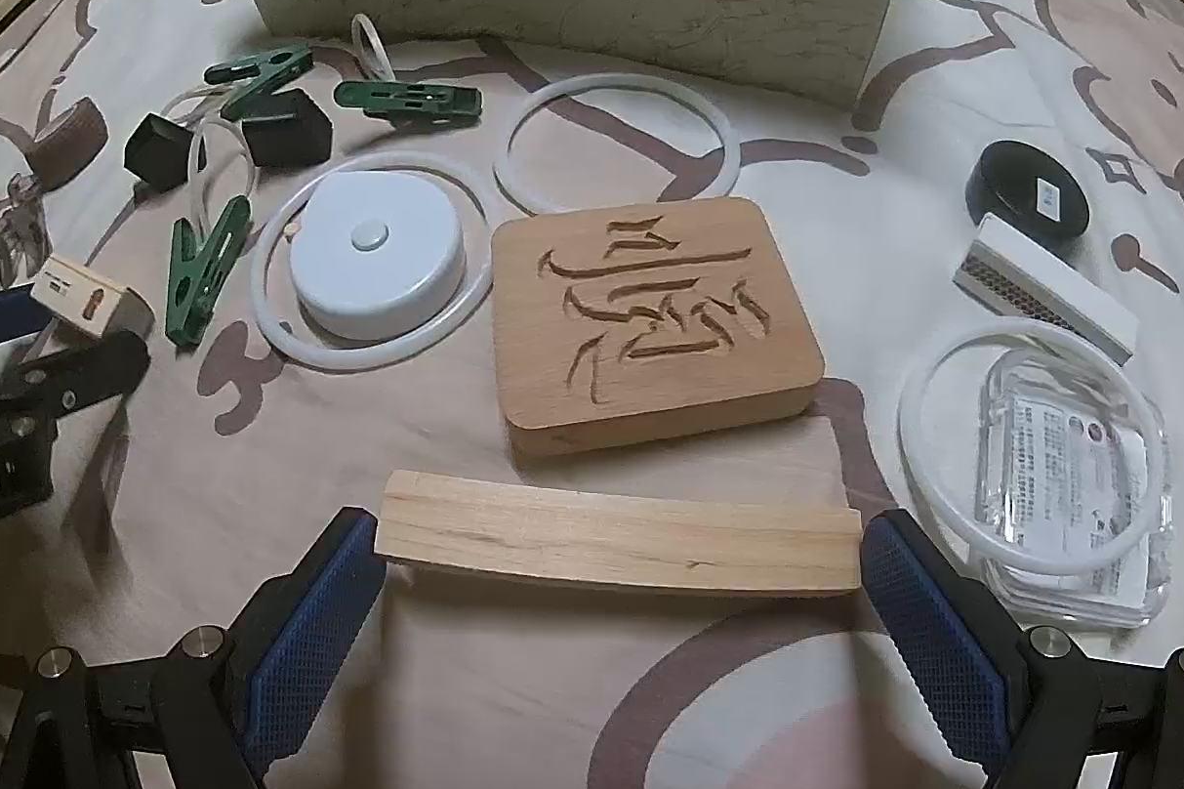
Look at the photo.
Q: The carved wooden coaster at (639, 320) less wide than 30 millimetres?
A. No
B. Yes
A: A
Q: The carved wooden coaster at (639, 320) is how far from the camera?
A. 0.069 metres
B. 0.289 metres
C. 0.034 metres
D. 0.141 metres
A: D
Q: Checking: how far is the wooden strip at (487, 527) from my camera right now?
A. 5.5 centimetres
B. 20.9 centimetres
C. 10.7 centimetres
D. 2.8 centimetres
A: C
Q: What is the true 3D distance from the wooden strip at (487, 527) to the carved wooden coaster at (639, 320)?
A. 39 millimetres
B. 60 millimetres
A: B
